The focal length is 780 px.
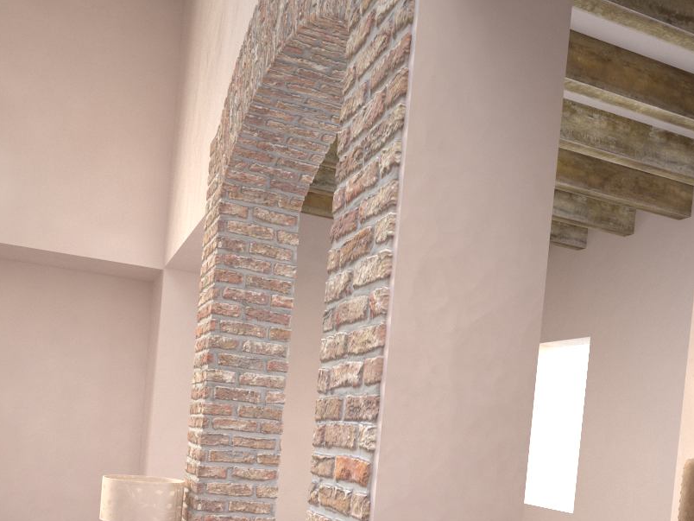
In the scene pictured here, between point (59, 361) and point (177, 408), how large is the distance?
1.16 m

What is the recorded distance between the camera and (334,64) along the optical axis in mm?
3107

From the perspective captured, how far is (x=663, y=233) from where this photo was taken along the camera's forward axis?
524cm

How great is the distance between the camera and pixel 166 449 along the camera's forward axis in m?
5.79

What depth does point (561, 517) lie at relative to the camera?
5569 mm

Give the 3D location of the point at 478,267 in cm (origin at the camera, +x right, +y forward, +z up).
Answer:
(30, 182, -1)

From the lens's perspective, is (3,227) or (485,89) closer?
(485,89)

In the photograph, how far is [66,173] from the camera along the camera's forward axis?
601 cm

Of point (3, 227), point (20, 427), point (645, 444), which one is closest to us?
point (645, 444)

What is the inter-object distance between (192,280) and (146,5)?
1.96 meters

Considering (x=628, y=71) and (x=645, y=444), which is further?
(x=645, y=444)

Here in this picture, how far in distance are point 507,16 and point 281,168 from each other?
2.05 meters

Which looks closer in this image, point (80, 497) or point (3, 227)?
point (3, 227)

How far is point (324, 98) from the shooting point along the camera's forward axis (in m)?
3.41

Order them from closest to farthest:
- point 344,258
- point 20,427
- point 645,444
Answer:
point 344,258 → point 645,444 → point 20,427

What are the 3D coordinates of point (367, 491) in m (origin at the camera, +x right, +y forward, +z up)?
(0.04, 1.67, -0.50)

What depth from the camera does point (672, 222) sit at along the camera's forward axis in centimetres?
518

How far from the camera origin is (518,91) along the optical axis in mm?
1925

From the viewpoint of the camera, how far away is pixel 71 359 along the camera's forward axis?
21.1ft

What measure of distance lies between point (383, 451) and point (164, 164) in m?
4.92

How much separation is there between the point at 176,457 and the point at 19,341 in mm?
1571

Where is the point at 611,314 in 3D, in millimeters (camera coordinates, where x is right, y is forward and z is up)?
(1881, 5559, -358)

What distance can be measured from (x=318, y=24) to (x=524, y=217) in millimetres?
1142
